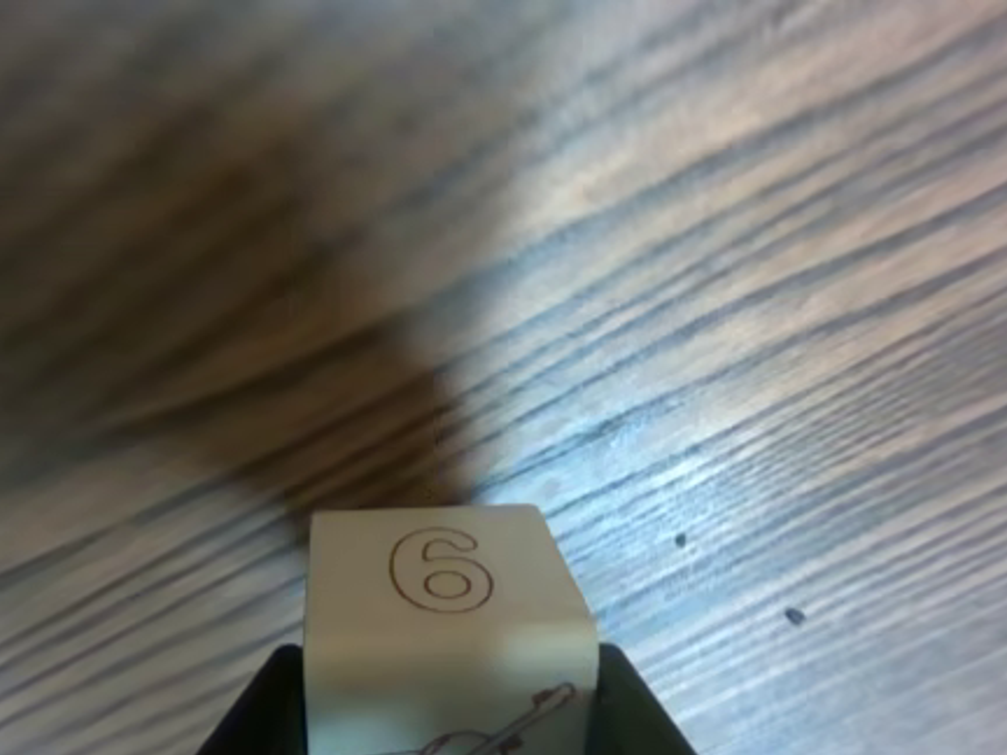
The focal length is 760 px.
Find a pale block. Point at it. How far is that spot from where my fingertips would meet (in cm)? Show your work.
Where the fingertips would meet: at (429, 689), depth ≈ 9.5 cm
Pale block: at (451, 639), depth ≈ 8.1 cm
Ahead = object depth − fingertip depth = 8.1 − 9.5 = -1.4 cm
Right of the fingertips ≈ 0.2 cm
Down from the fingertips ≈ -1.1 cm
Straight-line distance = √(ahead² + right² + down²) = √((-1.4)² + 0.2² + (-1.1)²) = 1.8 cm
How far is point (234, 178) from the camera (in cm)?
9.6
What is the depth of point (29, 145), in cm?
9.1
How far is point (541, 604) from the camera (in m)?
0.086
